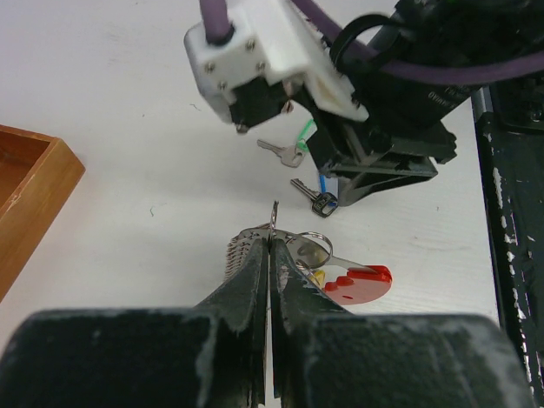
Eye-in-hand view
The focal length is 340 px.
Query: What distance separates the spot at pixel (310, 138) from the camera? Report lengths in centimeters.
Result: 17.3 cm.
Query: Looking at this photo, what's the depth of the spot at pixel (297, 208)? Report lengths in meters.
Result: 0.315 m.
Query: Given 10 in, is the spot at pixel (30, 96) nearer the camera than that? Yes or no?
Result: No.
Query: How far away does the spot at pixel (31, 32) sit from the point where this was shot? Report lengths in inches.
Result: 17.9 in.
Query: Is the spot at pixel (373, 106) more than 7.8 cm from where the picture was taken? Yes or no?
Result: Yes.
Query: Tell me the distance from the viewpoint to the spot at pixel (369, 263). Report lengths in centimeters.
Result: 28.9 cm.
